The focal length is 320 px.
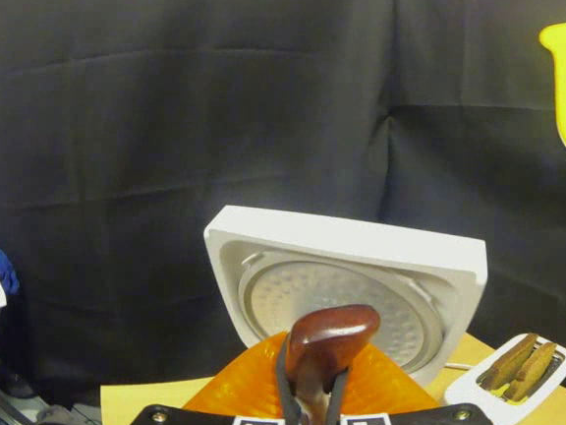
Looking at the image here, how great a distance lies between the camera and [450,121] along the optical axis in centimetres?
53.1

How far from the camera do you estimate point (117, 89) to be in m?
0.664

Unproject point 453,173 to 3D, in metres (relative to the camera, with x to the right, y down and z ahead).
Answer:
(0.331, -0.083, 0.547)

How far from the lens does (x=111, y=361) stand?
33.33 inches

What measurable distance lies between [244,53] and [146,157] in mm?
407

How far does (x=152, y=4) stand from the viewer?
0.613 meters

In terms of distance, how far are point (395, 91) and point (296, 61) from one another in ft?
1.034

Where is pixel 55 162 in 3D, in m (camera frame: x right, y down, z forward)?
(-0.597, -0.135, 0.657)

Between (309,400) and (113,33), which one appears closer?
(309,400)

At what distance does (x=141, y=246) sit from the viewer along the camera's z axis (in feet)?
2.621

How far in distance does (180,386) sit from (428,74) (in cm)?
81.7

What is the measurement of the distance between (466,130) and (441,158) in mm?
86

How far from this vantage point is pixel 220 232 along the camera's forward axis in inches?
9.18

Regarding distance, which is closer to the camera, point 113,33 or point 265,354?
point 265,354

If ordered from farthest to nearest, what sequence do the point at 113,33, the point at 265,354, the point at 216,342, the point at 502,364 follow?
the point at 216,342, the point at 113,33, the point at 502,364, the point at 265,354

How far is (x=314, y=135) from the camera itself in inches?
33.43

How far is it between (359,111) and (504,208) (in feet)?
1.510

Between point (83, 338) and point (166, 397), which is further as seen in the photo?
point (83, 338)

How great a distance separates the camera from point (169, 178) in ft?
2.568

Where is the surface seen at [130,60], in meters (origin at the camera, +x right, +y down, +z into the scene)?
(-0.401, -0.430, 0.652)

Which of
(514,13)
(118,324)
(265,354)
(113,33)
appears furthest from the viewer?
(118,324)

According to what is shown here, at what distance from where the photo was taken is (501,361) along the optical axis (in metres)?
0.260

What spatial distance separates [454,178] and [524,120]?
0.632ft
